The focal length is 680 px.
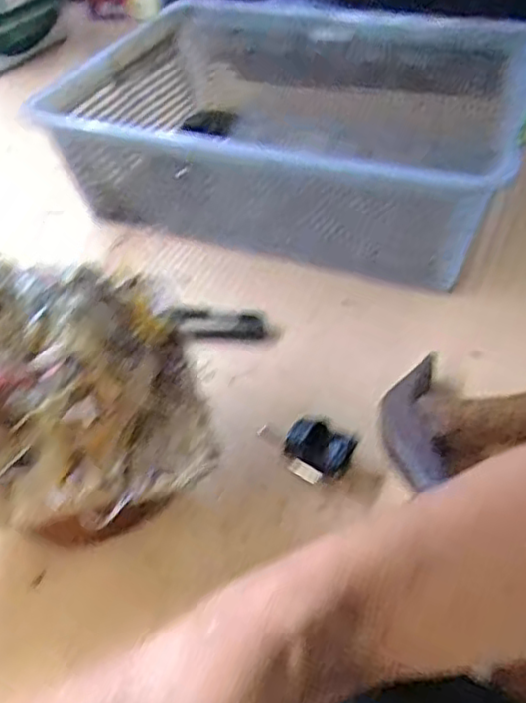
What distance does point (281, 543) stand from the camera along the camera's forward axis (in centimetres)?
30.1

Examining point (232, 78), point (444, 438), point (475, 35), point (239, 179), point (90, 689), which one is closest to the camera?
point (90, 689)

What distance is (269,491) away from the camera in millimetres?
319

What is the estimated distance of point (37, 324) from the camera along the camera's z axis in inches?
9.01

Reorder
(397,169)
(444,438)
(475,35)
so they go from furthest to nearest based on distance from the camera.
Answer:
(475,35)
(397,169)
(444,438)

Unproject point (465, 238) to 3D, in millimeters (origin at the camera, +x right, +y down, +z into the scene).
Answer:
(111, -62, 375)

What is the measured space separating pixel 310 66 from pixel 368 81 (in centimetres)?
5.1

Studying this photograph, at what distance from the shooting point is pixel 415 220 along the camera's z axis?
1.233ft

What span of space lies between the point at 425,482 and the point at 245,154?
20.2cm

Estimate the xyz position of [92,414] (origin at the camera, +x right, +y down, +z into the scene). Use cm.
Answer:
(-5.8, 2.1, 23.2)

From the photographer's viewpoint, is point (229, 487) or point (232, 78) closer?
point (229, 487)

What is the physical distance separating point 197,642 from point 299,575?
0.03 m

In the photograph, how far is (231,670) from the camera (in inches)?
6.36

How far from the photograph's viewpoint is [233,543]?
0.30m

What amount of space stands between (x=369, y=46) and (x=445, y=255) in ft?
0.73

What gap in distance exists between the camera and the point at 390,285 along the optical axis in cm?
42.8

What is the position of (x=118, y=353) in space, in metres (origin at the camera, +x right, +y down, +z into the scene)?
(-0.053, 0.001, 0.249)

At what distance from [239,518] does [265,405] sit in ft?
0.24

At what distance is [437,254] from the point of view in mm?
394

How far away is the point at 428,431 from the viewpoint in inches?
12.29

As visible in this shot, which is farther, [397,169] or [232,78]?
[232,78]

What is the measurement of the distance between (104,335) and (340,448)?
0.13 m
